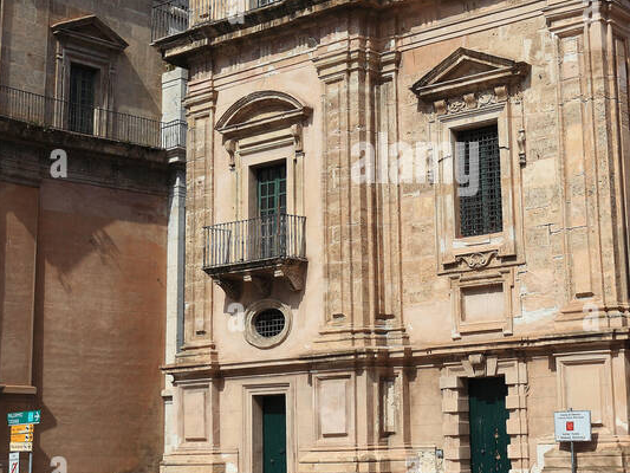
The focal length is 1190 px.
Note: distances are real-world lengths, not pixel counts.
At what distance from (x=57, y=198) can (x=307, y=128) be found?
14.3 metres

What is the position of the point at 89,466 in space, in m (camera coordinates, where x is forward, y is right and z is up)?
(36.58, -6.75, -6.91)

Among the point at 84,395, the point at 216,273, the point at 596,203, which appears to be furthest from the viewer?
the point at 84,395

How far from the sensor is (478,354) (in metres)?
22.6

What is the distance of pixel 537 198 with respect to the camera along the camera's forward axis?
22.3 meters

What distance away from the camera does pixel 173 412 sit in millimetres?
27314

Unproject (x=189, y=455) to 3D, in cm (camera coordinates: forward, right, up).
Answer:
(2646, -272, -480)

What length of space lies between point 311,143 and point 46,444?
1526 centimetres

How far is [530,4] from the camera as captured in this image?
900 inches

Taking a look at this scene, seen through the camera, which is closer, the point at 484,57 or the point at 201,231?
the point at 484,57

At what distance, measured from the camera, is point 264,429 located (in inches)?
1017

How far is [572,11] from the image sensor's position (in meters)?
22.0

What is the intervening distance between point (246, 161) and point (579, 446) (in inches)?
404

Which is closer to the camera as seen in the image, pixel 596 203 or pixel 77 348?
pixel 596 203

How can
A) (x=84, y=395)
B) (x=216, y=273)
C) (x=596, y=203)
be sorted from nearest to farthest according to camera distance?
1. (x=596, y=203)
2. (x=216, y=273)
3. (x=84, y=395)

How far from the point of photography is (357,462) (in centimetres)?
2308

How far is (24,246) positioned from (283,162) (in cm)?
1315

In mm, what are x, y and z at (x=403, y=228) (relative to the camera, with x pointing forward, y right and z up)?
(24355, 1827, 160)

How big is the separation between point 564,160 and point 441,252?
3248mm

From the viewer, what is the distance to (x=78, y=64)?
39238 mm

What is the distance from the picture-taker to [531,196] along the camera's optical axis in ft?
73.5

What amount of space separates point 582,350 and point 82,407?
19927mm

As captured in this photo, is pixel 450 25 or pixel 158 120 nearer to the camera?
pixel 450 25
